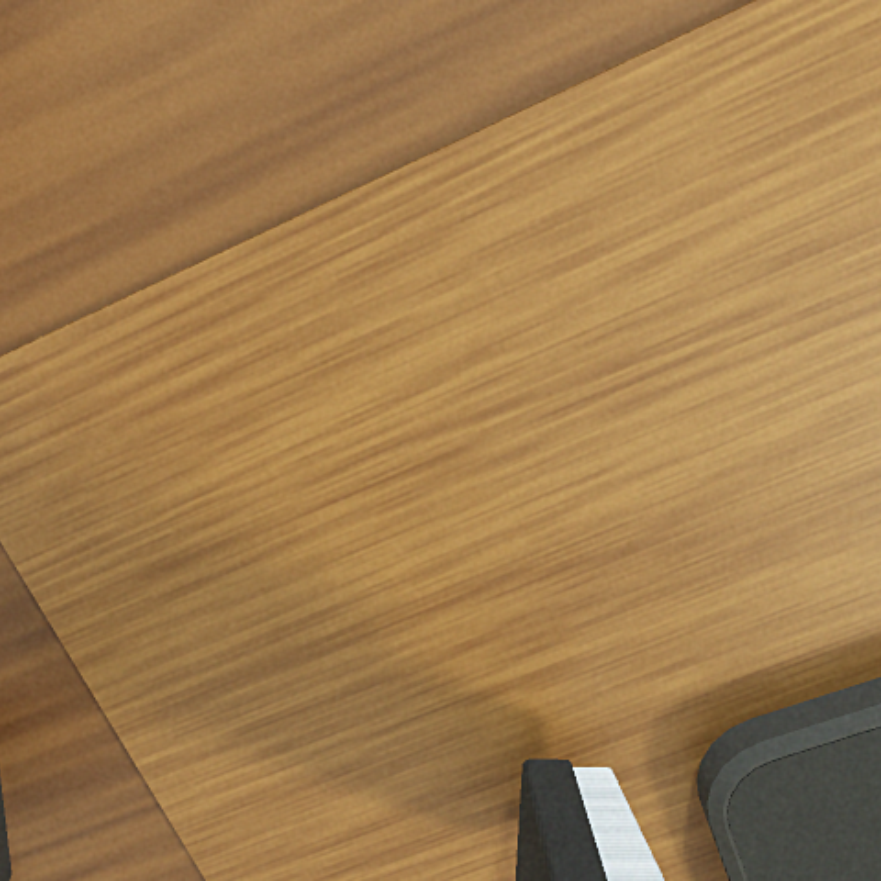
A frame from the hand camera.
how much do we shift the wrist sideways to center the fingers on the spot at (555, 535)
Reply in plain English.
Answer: Should be 3.7 centimeters right.
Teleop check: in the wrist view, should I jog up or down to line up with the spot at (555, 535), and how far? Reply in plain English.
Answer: 3.8 centimeters up in the wrist view.
